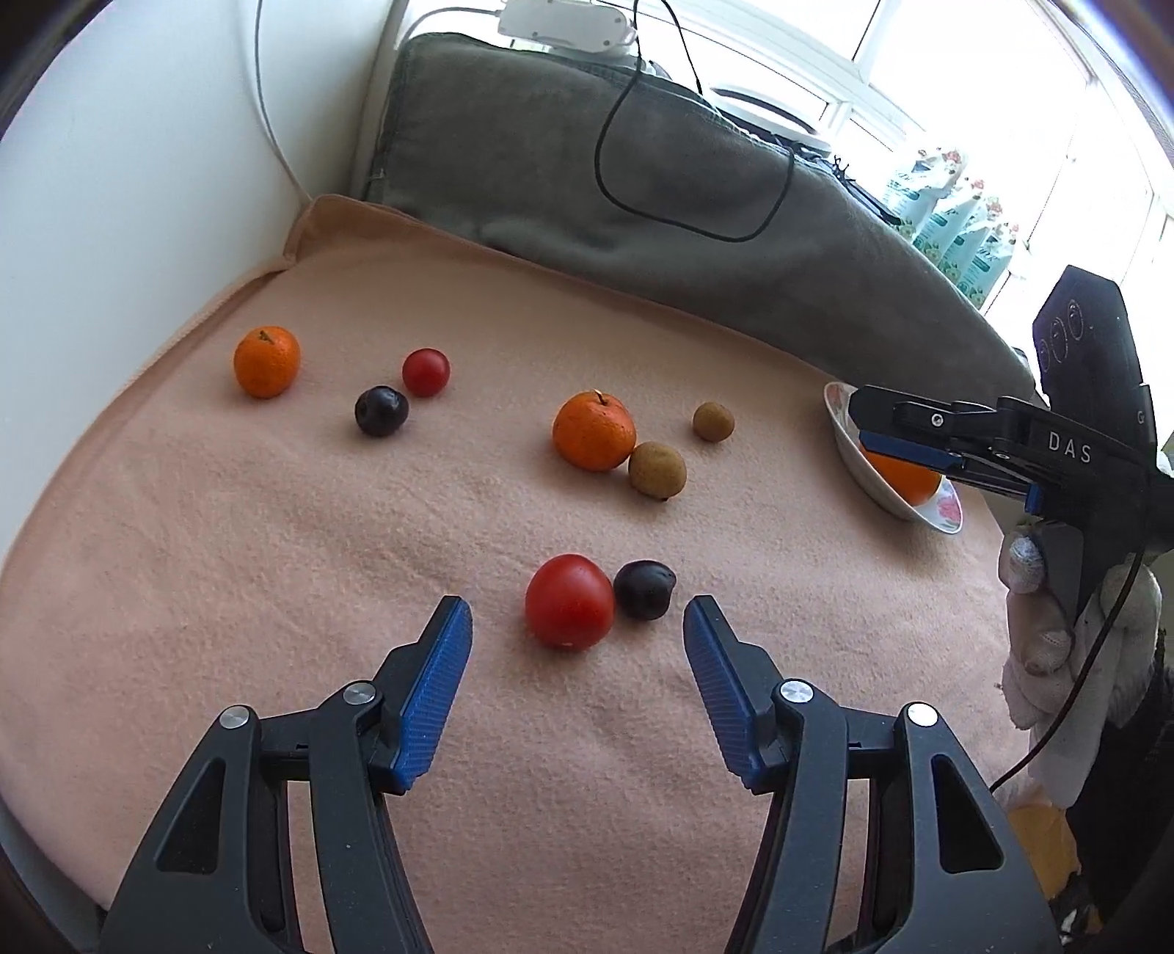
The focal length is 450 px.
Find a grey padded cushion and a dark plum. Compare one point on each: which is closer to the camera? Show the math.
Grey padded cushion: pixel (624, 175), depth ≈ 28.7 cm
Dark plum: pixel (644, 589), depth ≈ 16.5 cm
Comparison: 16.5 < 28.7
Closer to the camera: dark plum
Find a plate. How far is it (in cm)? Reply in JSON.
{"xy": [891, 500], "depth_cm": 27.8}
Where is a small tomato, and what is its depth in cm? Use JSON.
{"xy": [425, 372], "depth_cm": 21.0}
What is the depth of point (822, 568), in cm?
23.0
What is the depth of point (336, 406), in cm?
19.4
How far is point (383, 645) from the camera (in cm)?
13.1
